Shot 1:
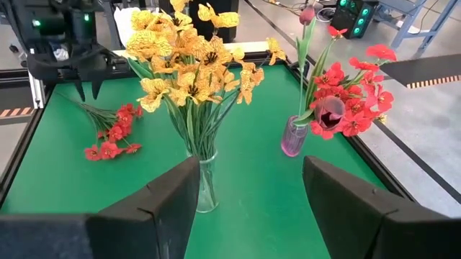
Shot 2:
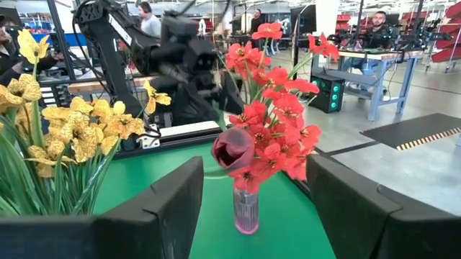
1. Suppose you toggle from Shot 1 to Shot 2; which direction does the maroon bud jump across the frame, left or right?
Left.
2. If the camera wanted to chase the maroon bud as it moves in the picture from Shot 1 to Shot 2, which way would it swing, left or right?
Left.
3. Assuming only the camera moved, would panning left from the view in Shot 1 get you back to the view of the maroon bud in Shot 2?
No.
